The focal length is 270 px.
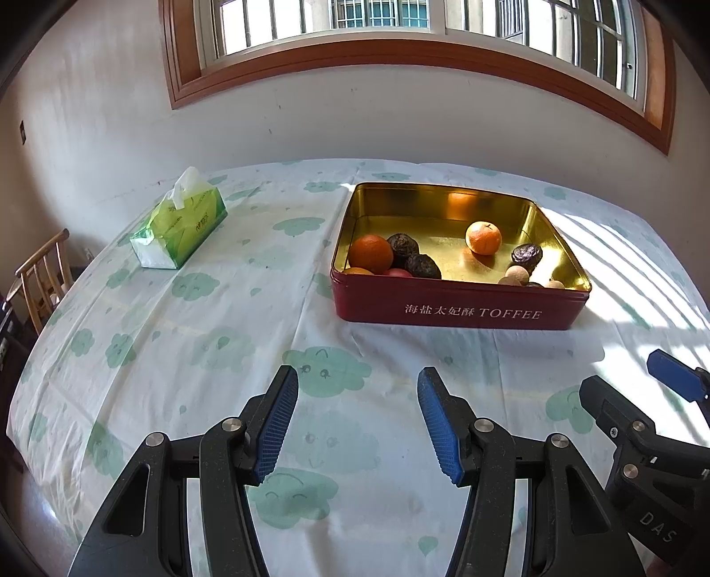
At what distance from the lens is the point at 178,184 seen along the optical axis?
277 millimetres

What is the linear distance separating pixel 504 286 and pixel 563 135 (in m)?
0.633

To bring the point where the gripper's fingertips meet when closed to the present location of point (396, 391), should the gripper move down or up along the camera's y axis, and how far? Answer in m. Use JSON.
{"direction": "down", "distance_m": 0.030}

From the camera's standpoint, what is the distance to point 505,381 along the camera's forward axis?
0.181 metres

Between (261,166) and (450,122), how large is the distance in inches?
17.71

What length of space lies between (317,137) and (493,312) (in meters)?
0.618

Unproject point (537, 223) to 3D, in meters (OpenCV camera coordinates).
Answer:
(0.230, -0.096, 0.282)

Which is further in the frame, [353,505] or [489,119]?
[489,119]

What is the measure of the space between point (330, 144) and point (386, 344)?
59.2cm

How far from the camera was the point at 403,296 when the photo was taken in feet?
0.662

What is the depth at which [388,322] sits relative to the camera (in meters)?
0.225

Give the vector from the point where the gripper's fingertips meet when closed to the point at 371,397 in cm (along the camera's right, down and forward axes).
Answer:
(1.1, 3.4, 5.2)

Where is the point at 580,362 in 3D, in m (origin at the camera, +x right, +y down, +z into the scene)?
(0.203, 0.057, 0.181)

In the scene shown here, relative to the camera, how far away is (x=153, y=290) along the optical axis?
275 mm

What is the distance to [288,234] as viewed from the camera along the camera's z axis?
0.330 metres

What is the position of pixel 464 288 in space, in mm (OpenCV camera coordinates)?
(79, -8, 188)

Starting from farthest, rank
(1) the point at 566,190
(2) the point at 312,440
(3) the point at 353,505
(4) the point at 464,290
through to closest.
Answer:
(1) the point at 566,190 > (4) the point at 464,290 > (2) the point at 312,440 > (3) the point at 353,505

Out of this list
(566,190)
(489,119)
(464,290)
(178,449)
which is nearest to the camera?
(178,449)

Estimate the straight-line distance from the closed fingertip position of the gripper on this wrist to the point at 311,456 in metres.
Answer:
0.076

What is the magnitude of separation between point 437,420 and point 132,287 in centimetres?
39.4

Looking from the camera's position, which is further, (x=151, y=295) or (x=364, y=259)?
(x=151, y=295)

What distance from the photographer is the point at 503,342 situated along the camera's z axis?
0.676 ft

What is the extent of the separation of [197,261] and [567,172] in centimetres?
84.3

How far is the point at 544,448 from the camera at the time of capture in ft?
0.201

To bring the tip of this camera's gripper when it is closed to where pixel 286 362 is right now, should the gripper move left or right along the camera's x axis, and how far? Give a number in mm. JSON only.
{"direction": "left", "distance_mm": 54}

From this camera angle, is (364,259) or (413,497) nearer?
(413,497)

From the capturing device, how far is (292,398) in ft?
0.361
